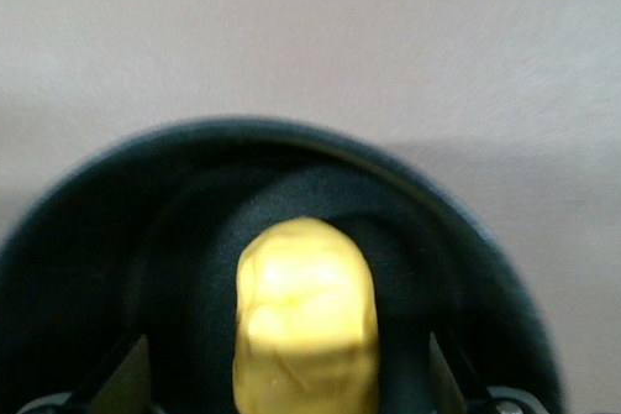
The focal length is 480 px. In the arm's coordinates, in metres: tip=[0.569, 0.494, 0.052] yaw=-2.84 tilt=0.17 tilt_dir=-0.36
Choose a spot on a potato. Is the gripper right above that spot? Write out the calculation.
Potato: at (304, 333)
Going straight down, the gripper lands at: (290, 341)
Gap right in the image ≈ 0.007 m
Gap up in the image ≈ 0.008 m
Image right, in the arm's axes = (cos(yaw), sin(yaw)) = (cos(-2.84), sin(-2.84)) = (-0.955, -0.297)
Image up, in the arm's axes = (-sin(yaw), cos(yaw)) = (0.297, -0.955)
Move = gap right * image right + gap up * image up = 0.007 * (-0.955, -0.297) + 0.008 * (0.297, -0.955) = (-0.004, -0.010) m
Target = tip + move = (0.569, 0.494) + (-0.004, -0.010) = (0.565, 0.484) m
Length of the move = sqrt((-0.004)^2 + (-0.010)^2) = 0.011 m
Lined up (within 0.02 m)? 0.011 < 0.02, so yes
